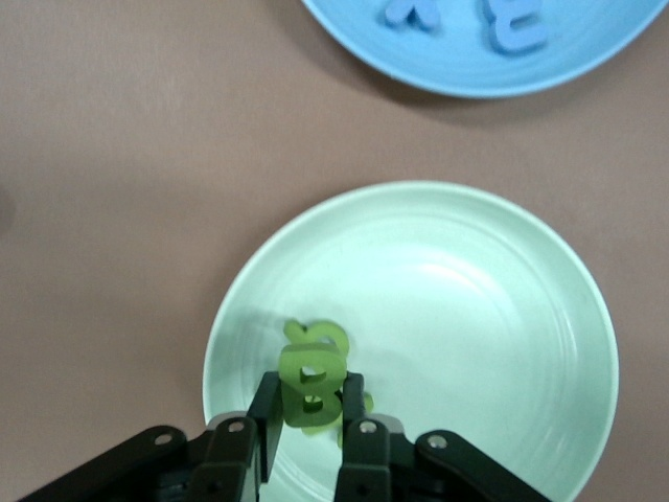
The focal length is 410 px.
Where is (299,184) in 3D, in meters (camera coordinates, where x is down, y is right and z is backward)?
(-0.036, -0.019, -0.204)

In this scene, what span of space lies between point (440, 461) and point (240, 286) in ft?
0.37

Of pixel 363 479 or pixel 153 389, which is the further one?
pixel 153 389

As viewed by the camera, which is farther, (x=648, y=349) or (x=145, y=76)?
(x=648, y=349)

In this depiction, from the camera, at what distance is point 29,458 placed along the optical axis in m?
0.21

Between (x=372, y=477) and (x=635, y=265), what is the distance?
20.3 cm

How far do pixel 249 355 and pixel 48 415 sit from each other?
4.54 inches

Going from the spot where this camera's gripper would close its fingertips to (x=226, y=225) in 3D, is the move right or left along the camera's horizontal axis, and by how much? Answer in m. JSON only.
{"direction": "left", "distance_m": 0.046}

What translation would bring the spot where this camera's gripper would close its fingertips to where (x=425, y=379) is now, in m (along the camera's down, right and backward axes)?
(0.003, 0.057, -0.050)

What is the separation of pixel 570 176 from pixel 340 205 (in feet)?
0.41

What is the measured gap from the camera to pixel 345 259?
0.20 metres

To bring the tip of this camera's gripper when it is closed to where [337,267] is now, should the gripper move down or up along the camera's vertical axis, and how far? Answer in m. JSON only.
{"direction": "up", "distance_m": 0.056}

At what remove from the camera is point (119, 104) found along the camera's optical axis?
19.5 cm

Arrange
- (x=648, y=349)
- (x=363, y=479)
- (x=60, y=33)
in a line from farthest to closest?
(x=648, y=349) → (x=60, y=33) → (x=363, y=479)

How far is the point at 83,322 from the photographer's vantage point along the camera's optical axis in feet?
0.68

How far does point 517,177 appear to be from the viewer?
0.21 m

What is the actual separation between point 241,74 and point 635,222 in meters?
0.22

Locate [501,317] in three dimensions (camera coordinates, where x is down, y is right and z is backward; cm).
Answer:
(3.2, 8.5, -21.1)

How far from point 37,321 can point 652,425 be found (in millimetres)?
340

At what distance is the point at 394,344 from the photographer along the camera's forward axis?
0.21 meters

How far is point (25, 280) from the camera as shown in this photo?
0.668ft

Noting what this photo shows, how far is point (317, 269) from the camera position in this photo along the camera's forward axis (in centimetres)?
20.2

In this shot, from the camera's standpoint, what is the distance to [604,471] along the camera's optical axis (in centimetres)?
23.1

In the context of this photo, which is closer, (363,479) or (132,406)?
(363,479)

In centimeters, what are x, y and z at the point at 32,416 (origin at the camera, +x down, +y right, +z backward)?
(8.5, -16.1, -21.2)

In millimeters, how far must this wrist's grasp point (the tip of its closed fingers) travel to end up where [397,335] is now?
66

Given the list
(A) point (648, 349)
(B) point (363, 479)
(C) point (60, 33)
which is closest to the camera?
(B) point (363, 479)
